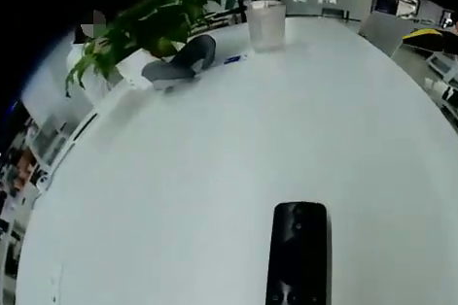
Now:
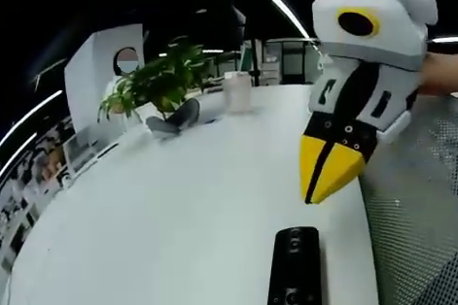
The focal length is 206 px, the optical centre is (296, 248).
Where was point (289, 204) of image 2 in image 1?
[451, 203]
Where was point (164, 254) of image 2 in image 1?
[353, 300]
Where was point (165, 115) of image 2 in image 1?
[165, 60]
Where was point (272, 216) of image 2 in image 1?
[447, 220]
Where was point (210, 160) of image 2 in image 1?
[299, 116]
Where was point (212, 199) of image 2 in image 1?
[366, 191]
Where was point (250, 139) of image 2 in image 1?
[328, 85]
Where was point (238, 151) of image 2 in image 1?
[331, 103]
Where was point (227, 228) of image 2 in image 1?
[416, 243]
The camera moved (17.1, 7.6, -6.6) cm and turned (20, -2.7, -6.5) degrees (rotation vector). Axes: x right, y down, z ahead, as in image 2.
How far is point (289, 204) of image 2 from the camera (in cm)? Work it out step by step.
In image 1: (451, 203)
Lens distortion: too large to triangulate
Depth by eye ≈ 22.1 cm
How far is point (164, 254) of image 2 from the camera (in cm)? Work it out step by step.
In image 1: (353, 300)
Lens distortion: too large to triangulate
Depth by eye ≈ 17.7 cm
